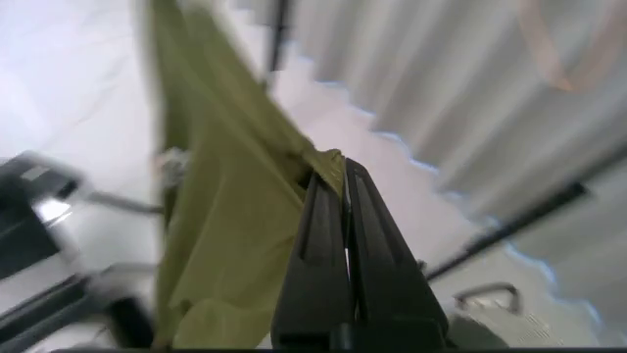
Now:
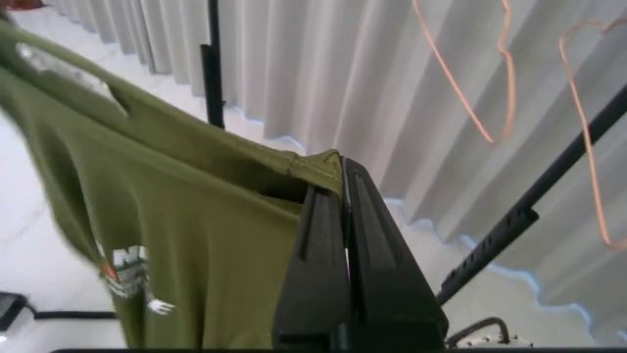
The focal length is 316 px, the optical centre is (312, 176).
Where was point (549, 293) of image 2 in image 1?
[562, 287]
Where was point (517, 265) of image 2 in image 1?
[536, 255]
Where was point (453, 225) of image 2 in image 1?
[482, 201]
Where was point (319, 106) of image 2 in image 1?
[376, 56]
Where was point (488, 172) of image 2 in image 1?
[535, 154]
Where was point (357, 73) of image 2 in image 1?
[424, 25]
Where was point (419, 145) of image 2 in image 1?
[470, 115]
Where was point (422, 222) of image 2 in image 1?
[451, 194]
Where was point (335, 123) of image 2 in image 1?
[388, 76]
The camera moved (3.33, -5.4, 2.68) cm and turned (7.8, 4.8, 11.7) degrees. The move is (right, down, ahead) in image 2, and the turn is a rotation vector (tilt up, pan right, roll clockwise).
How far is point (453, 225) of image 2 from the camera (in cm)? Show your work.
In image 1: (482, 201)
Lens distortion: small
With the camera's turn undone = (482, 201) rotated by (-7.8, -4.8, -11.7) degrees = (457, 211)
Disparity in y = 211 - 225 = -14 px
Pixels from centre = 211 - 176 = 35 px
Depth = (focal length × move down - pixels from centre × move ahead) / disparity = (316 × (-5.4) - 35 × 2.68) / (-14) = (-1706.4 - 93.8) / (-14) = -1800.2 / (-14) = 128.6 cm
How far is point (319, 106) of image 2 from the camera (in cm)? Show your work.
In image 1: (376, 56)
Lens distortion: small
With the camera's turn undone = (376, 56) rotated by (-7.8, -4.8, -11.7) degrees = (327, 97)
Disparity in y = 97 - 106 = -9 px, too small to triangulate
Depth by eye ≈ 143.2 cm
